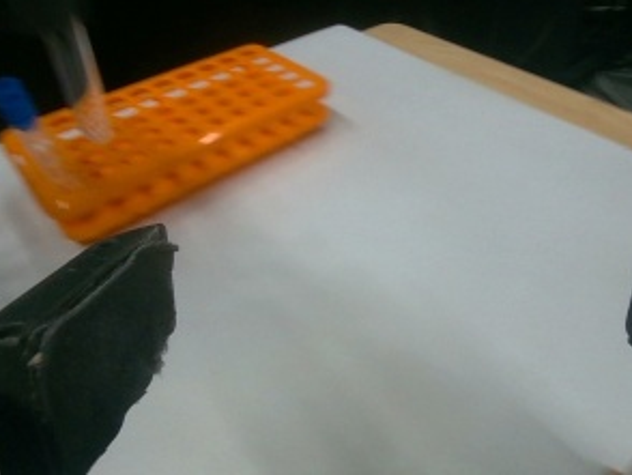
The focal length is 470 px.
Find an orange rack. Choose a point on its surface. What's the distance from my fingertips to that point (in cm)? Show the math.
Where the fingertips would meet: at (388, 243), depth ≈ 11.2 cm
Orange rack: at (196, 121), depth ≈ 37.0 cm
Ahead = object depth − fingertip depth = 37.0 − 11.2 = 25.8 cm
Right of the fingertips ≈ -13.2 cm
Down from the fingertips ≈ -8.2 cm
Distance = √(ahead² + right² + down²) = √(25.8² + (-13.2)² + (-8.2)²) = 30.1 cm
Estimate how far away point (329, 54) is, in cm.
56.2
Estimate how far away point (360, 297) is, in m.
0.298
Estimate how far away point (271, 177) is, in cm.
39.1
